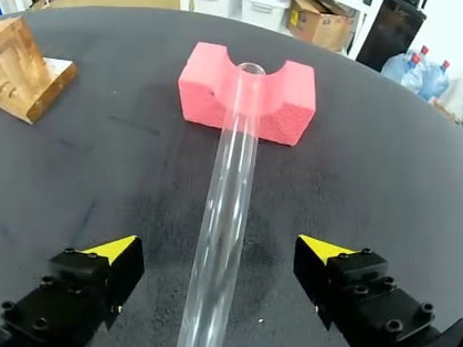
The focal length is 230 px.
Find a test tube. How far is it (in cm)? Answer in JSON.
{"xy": [230, 154], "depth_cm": 13.5}
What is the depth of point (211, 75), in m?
0.13
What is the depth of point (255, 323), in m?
0.10
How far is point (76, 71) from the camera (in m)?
0.18
